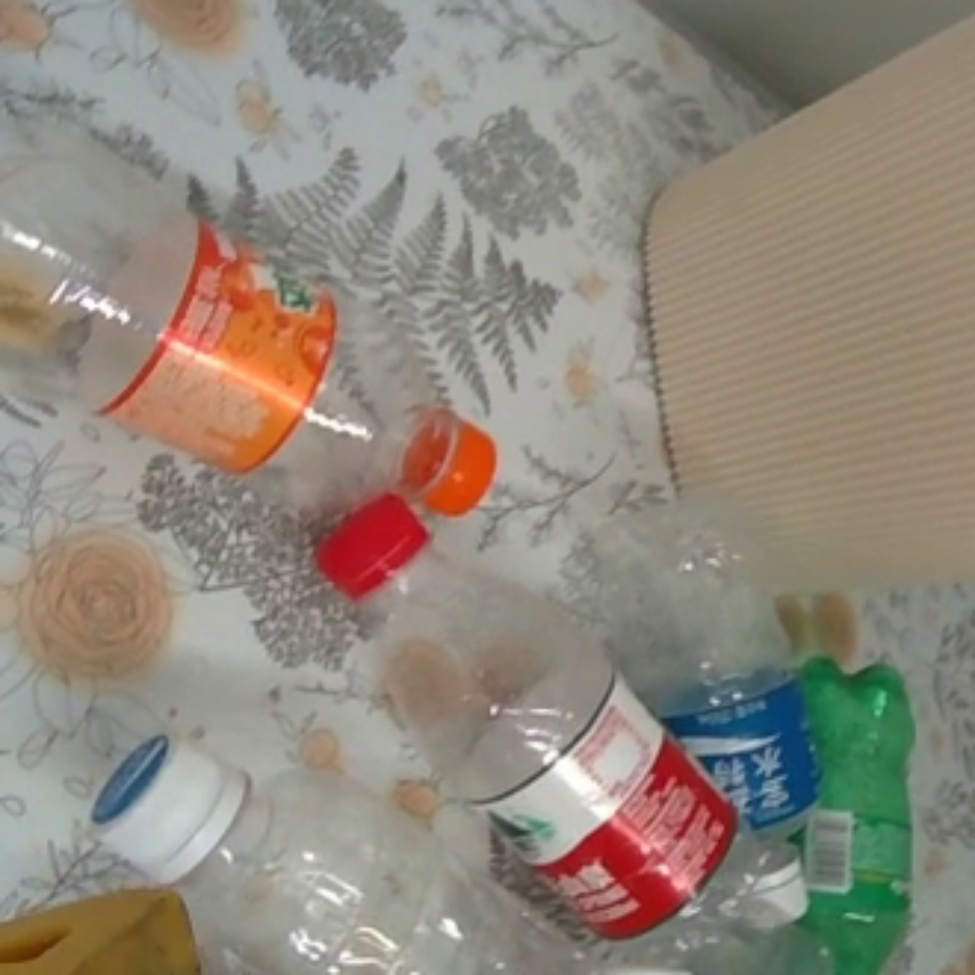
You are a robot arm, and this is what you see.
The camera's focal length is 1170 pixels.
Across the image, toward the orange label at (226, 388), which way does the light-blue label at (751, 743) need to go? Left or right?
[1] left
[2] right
1
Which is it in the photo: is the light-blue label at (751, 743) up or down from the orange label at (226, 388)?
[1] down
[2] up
1
